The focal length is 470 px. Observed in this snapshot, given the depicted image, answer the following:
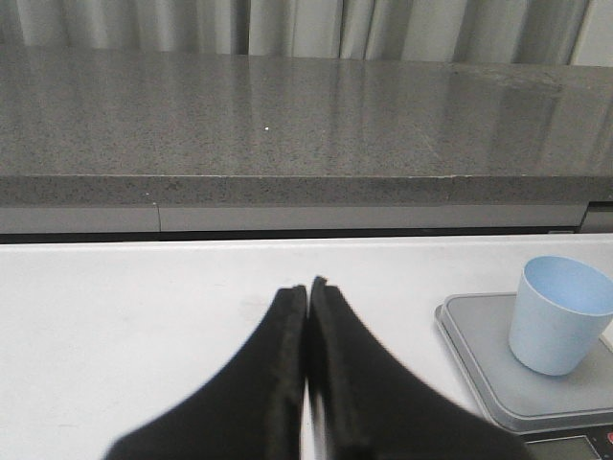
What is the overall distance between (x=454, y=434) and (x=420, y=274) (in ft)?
1.75

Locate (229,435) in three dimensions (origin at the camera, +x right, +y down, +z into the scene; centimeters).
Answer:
(-1.0, 2.9, 6.2)

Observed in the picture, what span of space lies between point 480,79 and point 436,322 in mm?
715

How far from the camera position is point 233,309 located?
0.51 metres

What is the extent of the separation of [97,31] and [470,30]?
0.89m

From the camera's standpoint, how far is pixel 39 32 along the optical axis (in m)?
1.05

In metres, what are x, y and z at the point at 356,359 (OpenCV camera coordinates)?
(0.009, 0.026, 0.082)

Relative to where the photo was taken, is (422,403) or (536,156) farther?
(536,156)

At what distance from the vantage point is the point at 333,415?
7.2 cm

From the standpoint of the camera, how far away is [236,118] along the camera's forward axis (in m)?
0.74

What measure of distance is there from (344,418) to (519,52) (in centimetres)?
132.1

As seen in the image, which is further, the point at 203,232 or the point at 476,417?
the point at 203,232

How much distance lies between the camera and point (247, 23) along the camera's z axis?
1.11 m

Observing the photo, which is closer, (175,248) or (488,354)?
(488,354)

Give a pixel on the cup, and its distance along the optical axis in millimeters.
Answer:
(560, 313), 365 millimeters

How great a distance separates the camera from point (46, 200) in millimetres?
560

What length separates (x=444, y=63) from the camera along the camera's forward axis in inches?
45.46

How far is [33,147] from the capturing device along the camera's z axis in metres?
0.61
